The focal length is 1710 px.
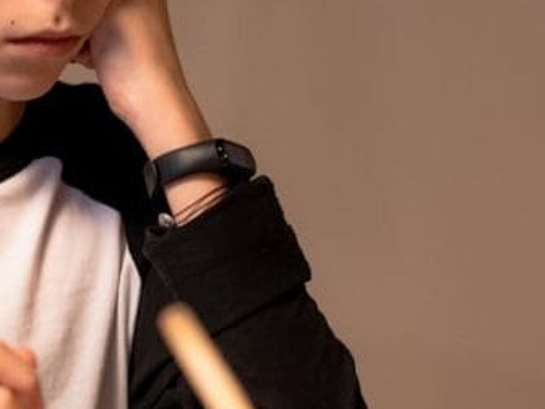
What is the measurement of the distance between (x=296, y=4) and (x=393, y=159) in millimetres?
341

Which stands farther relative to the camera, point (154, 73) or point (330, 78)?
point (330, 78)

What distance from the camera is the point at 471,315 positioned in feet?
9.40

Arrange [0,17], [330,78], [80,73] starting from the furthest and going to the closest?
[330,78] > [80,73] > [0,17]

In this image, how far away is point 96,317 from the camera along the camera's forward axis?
1.18 m

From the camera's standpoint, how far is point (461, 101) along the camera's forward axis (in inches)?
109

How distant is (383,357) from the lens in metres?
2.70

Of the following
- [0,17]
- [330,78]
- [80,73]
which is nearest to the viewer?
[0,17]

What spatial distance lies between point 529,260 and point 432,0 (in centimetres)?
52

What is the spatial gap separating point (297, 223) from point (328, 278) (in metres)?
0.11

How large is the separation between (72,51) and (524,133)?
1.90m

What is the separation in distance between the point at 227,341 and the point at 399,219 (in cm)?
164

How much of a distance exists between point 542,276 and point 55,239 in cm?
189

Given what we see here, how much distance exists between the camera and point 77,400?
1165 millimetres

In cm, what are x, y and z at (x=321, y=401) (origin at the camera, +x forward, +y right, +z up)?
(109, 3, -13)

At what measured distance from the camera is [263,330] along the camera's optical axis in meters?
1.08

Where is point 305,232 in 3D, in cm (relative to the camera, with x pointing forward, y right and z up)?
(253, 5, -4)

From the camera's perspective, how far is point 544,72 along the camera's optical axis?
9.48 ft

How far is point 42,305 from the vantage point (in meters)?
1.16

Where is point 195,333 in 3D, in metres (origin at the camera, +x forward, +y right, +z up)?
(0.50, -0.02, -0.04)

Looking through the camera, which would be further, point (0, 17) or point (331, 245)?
point (331, 245)

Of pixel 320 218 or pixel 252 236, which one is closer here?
pixel 252 236

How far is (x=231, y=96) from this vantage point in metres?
2.37
